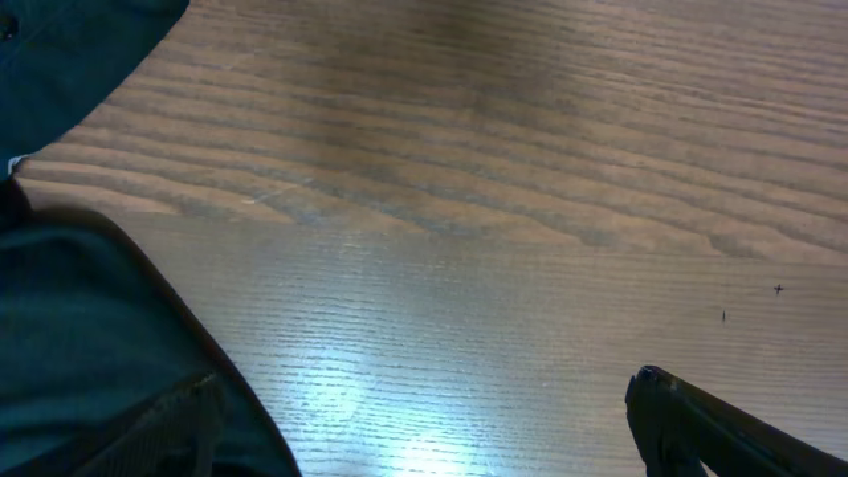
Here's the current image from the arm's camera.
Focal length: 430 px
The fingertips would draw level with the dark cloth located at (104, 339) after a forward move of 10.3 centimetres.
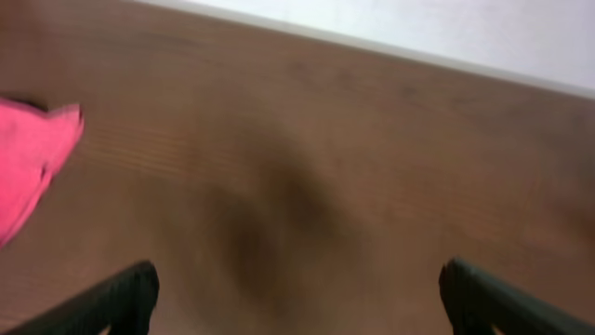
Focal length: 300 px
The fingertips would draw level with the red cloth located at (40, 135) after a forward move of 26.5 centimetres.
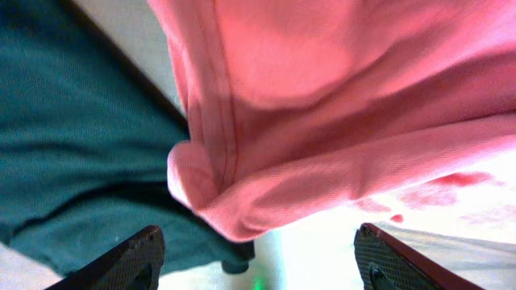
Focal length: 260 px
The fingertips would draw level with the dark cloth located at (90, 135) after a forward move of 8.1 centimetres.
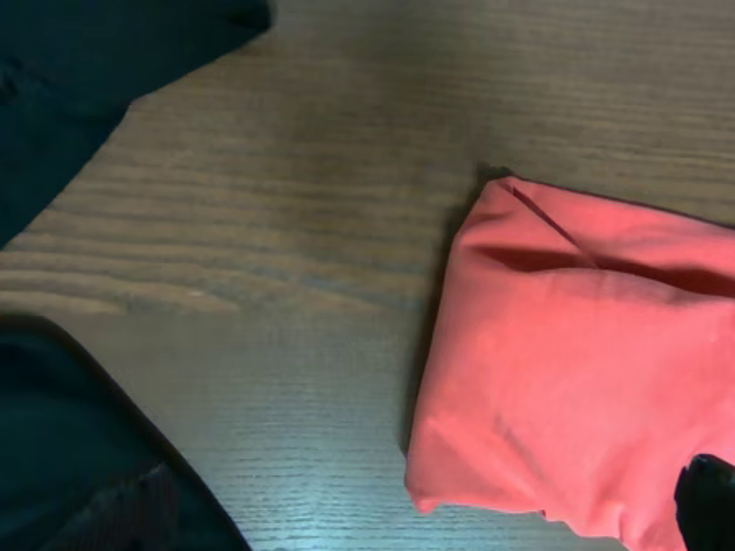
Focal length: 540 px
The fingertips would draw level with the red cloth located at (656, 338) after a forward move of 15.9 centimetres.
